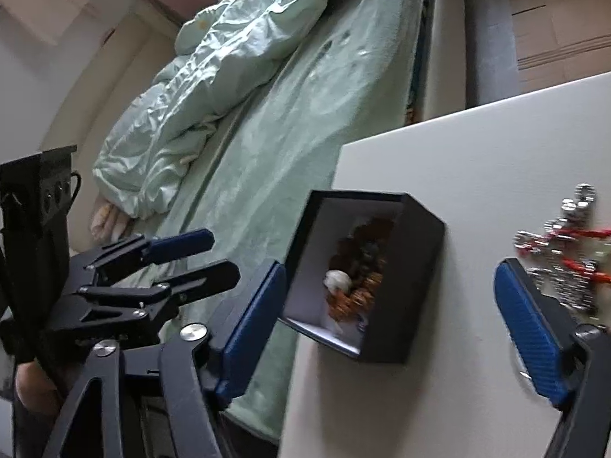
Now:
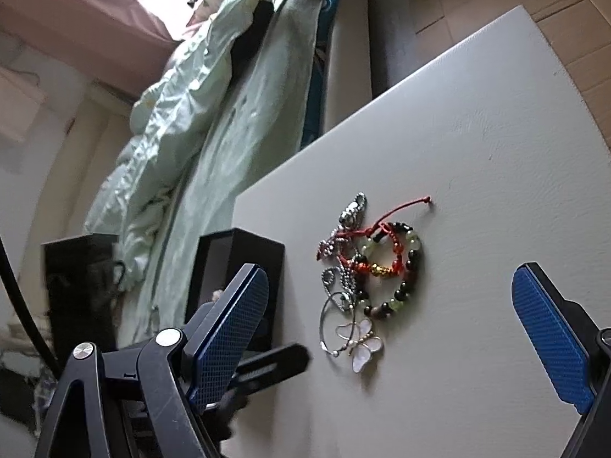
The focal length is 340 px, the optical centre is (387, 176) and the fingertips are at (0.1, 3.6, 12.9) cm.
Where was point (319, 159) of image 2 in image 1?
[495, 126]
